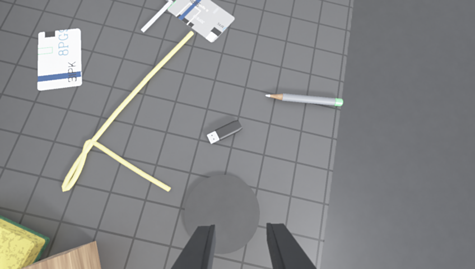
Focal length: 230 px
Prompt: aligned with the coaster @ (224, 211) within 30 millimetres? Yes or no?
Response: no

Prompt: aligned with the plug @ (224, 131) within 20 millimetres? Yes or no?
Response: no

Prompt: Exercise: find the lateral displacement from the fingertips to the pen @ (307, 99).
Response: 94 millimetres to the right

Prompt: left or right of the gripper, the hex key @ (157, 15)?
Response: left

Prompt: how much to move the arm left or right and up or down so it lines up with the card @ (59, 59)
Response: 241 millimetres to the left / 125 millimetres up

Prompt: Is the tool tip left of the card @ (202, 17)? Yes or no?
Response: no

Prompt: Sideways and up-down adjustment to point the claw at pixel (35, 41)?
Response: 278 millimetres to the left / 150 millimetres up

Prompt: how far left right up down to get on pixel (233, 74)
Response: 7 millimetres to the left / 107 millimetres up

